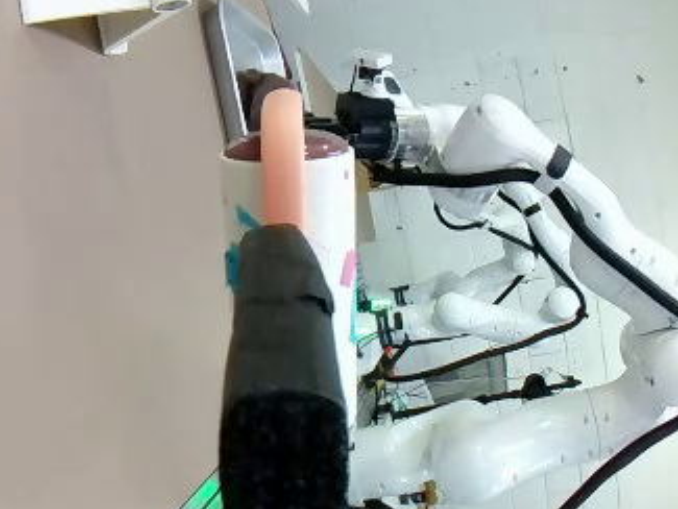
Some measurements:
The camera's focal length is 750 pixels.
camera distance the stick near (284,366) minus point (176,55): -0.65 meters
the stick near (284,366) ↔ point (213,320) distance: 0.63 meters
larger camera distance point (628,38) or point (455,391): point (628,38)
